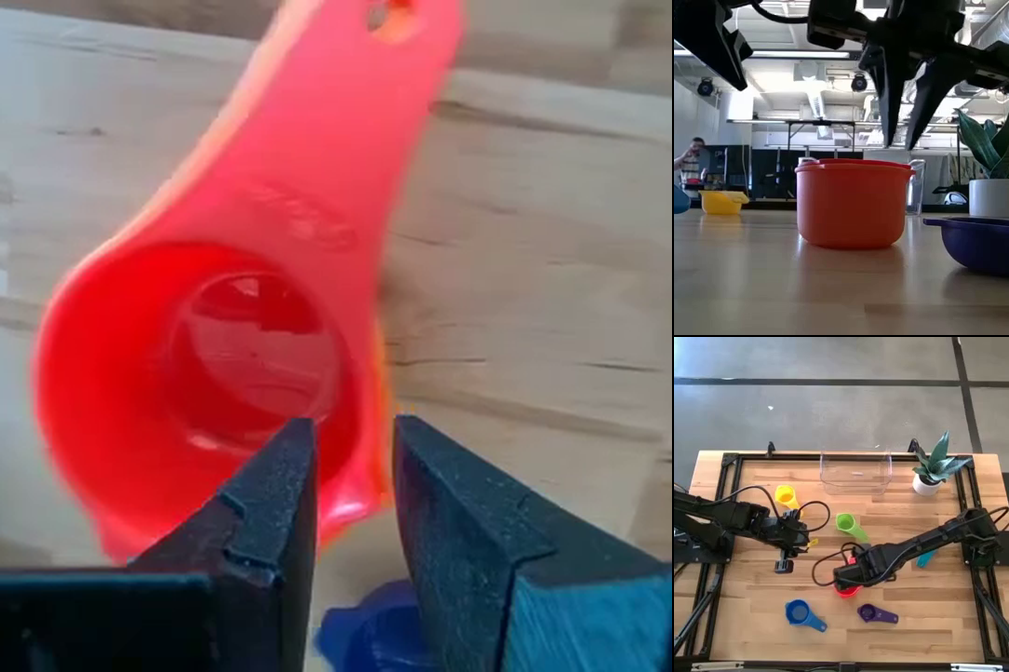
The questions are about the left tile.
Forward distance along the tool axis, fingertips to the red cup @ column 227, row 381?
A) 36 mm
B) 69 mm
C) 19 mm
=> B
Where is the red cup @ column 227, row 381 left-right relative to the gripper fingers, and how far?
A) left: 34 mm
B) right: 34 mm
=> A
